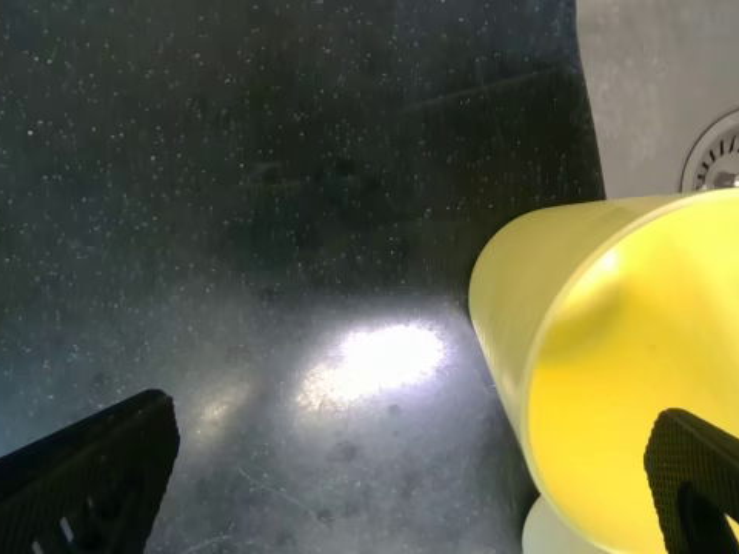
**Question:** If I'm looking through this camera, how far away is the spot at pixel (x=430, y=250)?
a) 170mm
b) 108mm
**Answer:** a) 170mm

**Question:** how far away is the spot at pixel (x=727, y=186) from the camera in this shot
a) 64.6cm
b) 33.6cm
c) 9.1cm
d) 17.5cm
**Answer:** d) 17.5cm

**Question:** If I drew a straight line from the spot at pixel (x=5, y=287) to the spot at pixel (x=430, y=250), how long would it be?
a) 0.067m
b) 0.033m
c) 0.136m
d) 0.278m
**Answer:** c) 0.136m

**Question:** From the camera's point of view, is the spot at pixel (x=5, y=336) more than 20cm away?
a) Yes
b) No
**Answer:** b) No

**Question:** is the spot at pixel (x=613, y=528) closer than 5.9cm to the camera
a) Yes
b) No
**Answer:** b) No

